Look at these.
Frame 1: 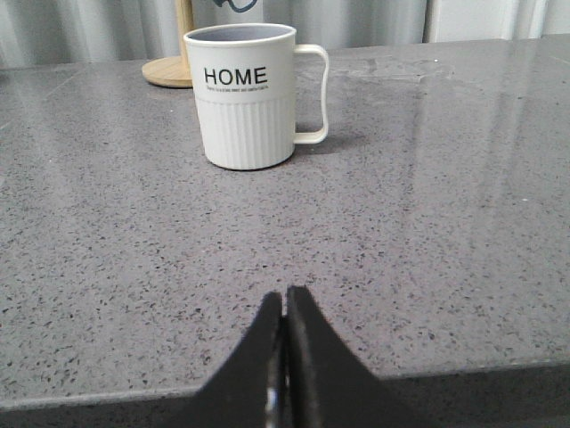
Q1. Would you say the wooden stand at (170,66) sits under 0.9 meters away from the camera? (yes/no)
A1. Yes.

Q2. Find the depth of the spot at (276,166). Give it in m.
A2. 0.339 meters.

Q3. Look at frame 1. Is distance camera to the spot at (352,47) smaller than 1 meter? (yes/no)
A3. Yes.

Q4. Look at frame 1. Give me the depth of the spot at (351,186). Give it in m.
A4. 0.305 meters.

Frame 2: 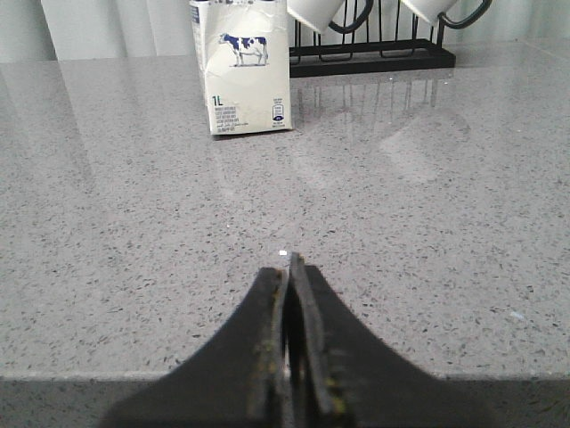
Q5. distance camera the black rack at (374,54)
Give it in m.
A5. 0.629 meters.

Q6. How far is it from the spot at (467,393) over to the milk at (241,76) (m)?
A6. 0.286 meters.

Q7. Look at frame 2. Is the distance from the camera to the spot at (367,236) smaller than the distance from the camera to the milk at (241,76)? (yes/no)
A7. Yes.

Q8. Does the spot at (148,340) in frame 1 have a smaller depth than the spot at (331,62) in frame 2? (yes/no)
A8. Yes.

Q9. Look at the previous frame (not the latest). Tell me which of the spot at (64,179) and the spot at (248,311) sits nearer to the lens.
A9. The spot at (248,311).

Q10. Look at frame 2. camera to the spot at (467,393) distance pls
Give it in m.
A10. 0.170 meters.

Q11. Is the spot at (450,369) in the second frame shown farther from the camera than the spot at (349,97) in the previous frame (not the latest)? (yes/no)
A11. No.

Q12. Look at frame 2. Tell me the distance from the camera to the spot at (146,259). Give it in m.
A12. 0.243 meters.

